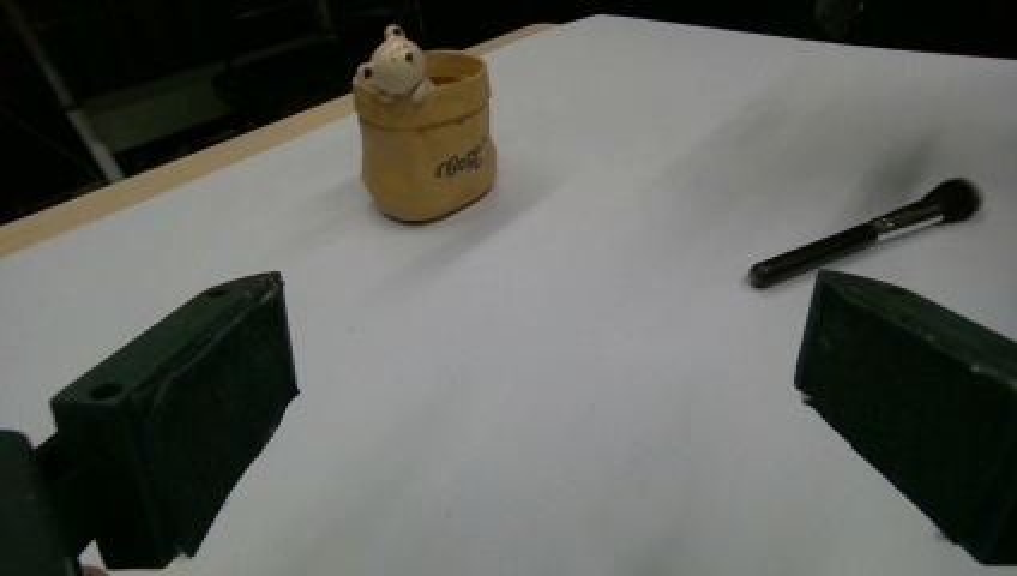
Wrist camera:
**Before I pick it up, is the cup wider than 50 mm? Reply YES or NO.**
YES

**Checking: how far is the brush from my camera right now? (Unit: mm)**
259 mm

